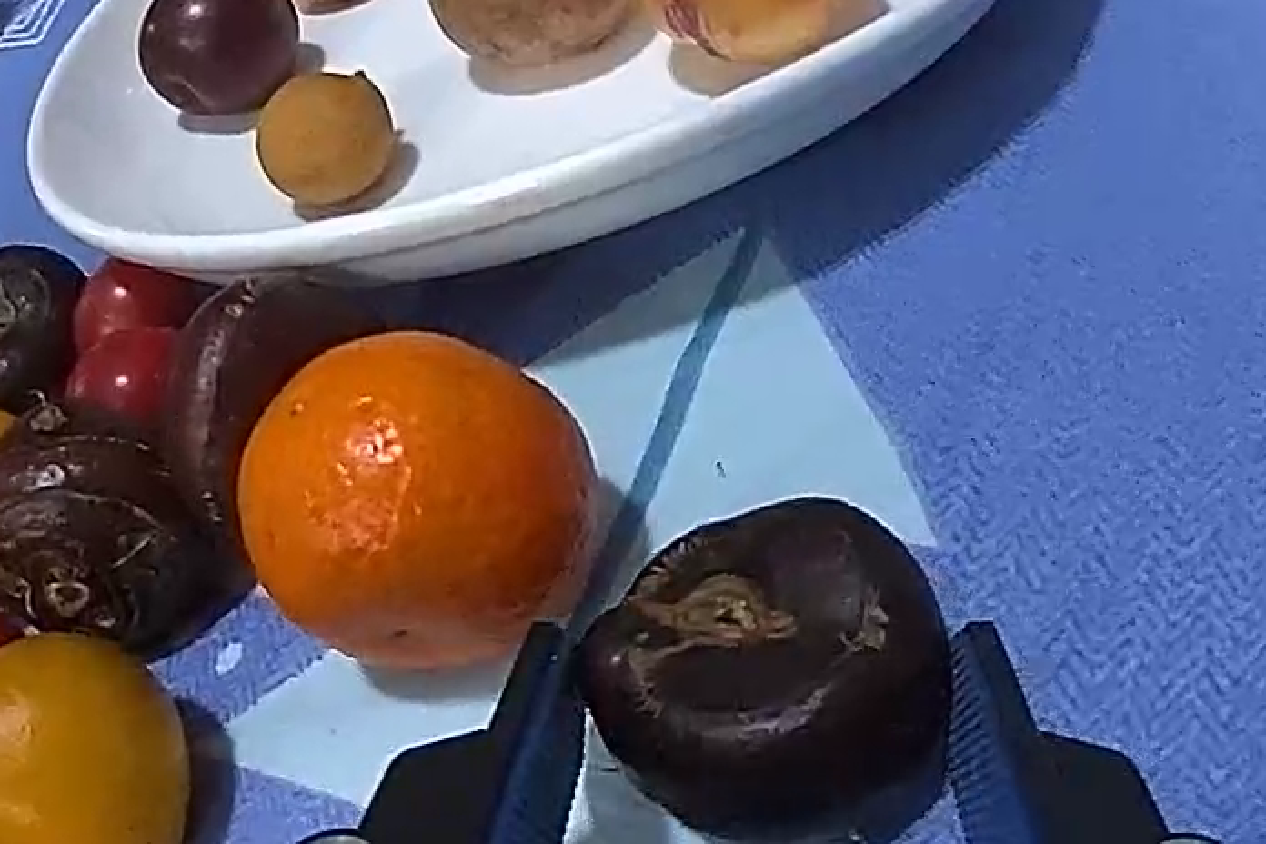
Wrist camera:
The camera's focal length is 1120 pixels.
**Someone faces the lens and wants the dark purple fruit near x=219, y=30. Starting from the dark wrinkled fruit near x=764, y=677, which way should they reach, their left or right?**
Right.

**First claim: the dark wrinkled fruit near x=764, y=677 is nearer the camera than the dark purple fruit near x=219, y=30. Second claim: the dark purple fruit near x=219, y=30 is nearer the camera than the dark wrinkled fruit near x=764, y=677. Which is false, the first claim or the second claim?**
The second claim.

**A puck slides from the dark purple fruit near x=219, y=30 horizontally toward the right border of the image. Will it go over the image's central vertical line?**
Yes.

